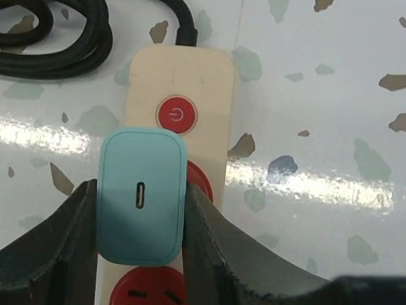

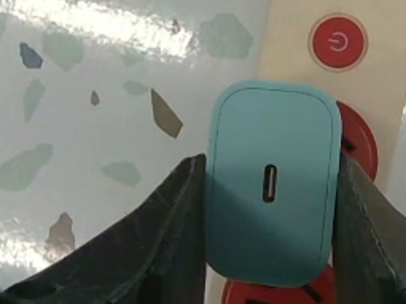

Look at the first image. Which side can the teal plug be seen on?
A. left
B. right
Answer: A
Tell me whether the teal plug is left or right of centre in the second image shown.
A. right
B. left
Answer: A
